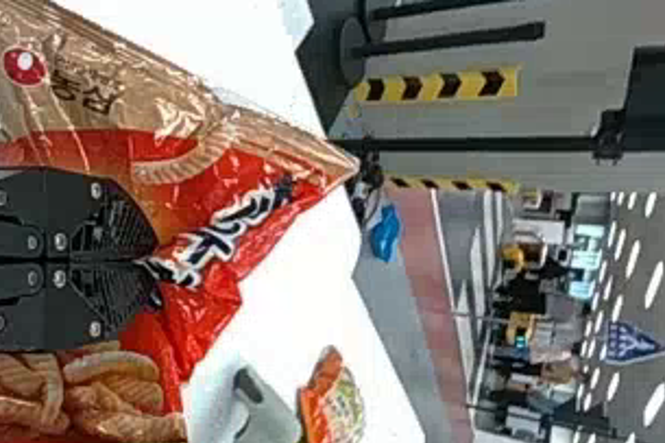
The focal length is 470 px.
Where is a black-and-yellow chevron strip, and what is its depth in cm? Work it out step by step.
Position in the image: (485, 84)
Opposite edges: (356, 95), (516, 81)
Span in the image = √((516 - 356)² + (95 - 81)²) = 161 px
Real span ≈ 76.6 cm
Distance = focal length · real span / span in the image = 470 · 76.6 / 161 = 223.6 cm
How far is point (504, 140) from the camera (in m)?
1.490
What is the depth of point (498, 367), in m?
7.173
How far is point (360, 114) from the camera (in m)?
2.519
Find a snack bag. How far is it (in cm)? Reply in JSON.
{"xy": [330, 398], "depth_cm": 69.0}
